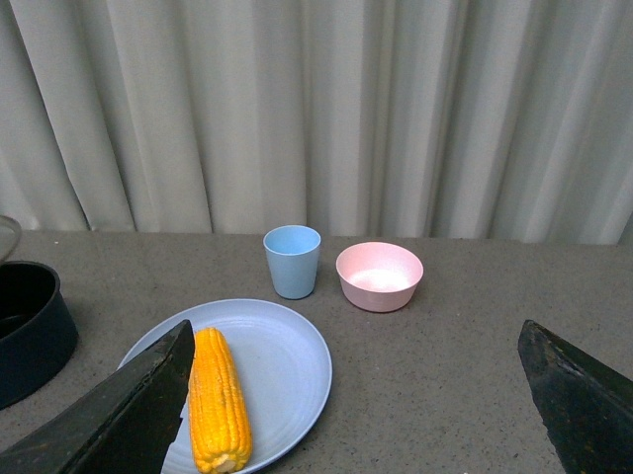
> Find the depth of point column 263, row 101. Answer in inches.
Approximately 23.1 in.
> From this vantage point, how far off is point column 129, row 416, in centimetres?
Approximately 7.1 cm.
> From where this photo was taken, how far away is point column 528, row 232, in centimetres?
Approximately 69.3 cm.
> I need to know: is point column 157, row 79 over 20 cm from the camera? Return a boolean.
True
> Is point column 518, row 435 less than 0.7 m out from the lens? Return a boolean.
True
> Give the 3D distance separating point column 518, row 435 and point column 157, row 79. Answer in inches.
Approximately 24.9 in.
